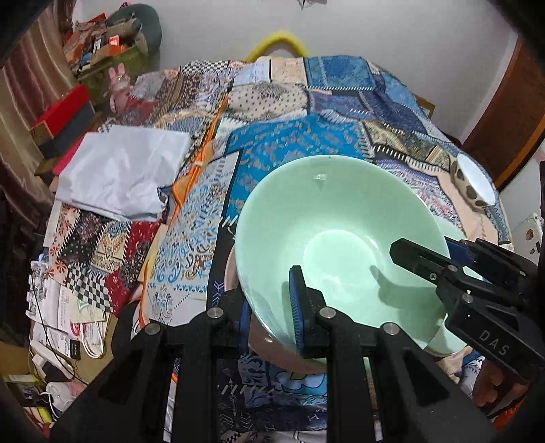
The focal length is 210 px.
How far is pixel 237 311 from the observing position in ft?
0.26

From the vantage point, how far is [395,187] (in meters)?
0.14

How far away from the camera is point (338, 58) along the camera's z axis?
608 millimetres

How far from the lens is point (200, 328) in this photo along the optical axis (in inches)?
2.63

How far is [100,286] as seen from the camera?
312 millimetres

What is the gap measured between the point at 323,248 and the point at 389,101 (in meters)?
0.65

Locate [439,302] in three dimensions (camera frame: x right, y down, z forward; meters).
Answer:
(0.114, 0.056, 0.101)

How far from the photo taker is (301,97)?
1.684 feet

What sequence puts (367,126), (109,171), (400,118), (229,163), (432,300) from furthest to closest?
(400,118) > (109,171) > (367,126) > (229,163) > (432,300)

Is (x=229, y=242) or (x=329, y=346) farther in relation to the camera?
(x=229, y=242)

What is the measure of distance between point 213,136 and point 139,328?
17.11 inches

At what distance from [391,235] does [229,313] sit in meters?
0.13

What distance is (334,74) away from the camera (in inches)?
24.00

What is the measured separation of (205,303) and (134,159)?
0.47m

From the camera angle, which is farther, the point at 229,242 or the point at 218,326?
the point at 229,242

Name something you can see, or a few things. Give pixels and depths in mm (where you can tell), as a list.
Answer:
- white spotted bowl (471, 186)
- patchwork cloth (307, 143): 328 mm

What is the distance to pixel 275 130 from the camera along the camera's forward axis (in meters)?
0.32

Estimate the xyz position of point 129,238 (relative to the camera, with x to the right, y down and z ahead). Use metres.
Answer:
(-0.284, 0.035, 0.343)
